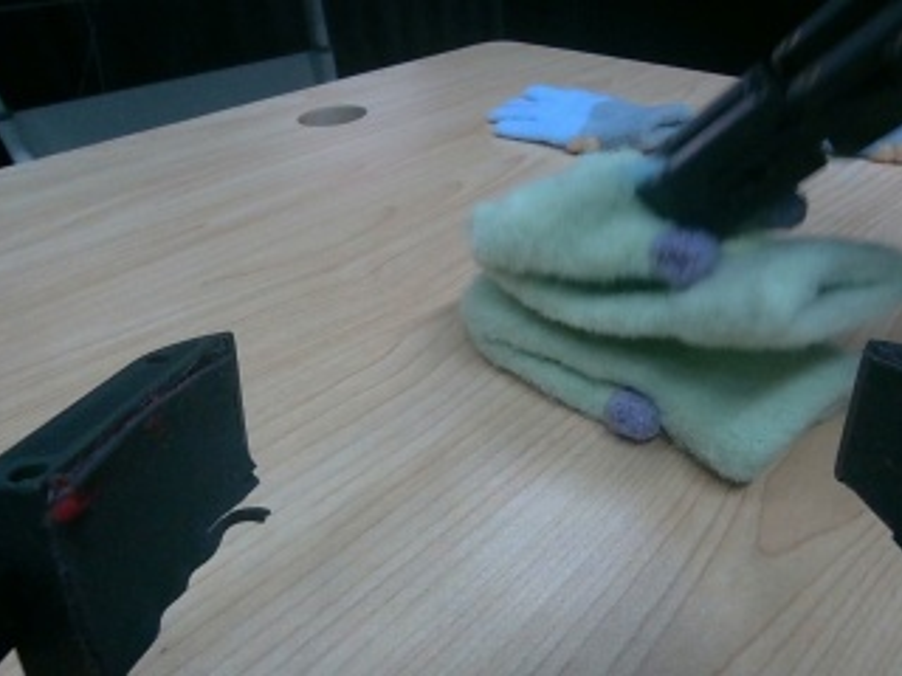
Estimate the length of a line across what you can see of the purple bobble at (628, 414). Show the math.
Actual span ≈ 1.5 cm
Edges: (607, 404), (657, 429)
Apparent span = √((657 - 607)² + (429 - 404)²) = 56 px
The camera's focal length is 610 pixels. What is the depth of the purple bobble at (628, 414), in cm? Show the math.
Distance = focal length · actual span / apparent span = 610 · 1.5 / 56 = 16.3 cm
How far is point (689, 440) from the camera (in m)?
0.162
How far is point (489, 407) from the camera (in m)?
0.189
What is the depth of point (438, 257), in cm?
26.5
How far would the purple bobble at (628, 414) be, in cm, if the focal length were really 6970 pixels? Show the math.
Distance = focal length · actual span / apparent span = 6970 · 1.5 / 56 = 186.7 cm
